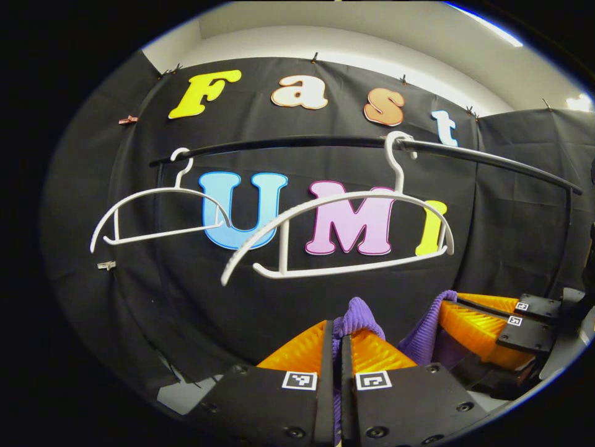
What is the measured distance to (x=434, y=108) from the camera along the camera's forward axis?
26.61 inches

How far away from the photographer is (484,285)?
2.104ft

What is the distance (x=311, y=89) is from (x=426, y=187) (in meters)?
0.707

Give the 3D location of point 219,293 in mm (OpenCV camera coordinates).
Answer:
(-350, 331, 761)

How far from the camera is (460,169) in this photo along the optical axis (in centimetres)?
71.3

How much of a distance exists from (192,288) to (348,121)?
103.2 centimetres

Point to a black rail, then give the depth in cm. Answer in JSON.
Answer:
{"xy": [372, 144], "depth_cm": 21.8}

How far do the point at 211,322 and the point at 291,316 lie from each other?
16.17 inches

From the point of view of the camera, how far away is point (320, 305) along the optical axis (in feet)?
2.609

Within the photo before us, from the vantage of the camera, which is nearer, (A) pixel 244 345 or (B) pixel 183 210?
(B) pixel 183 210

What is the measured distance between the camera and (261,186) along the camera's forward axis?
694 millimetres

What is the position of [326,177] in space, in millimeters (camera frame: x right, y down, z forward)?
(105, -195, 709)

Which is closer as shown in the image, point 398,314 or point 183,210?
point 183,210

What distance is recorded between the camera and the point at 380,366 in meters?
0.068

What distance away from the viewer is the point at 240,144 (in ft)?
0.920

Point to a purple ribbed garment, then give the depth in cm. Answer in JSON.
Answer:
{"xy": [356, 318], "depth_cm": 11.9}

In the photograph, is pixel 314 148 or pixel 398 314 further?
pixel 398 314

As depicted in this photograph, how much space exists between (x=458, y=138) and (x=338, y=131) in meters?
0.697

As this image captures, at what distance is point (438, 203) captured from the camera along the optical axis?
73.9cm
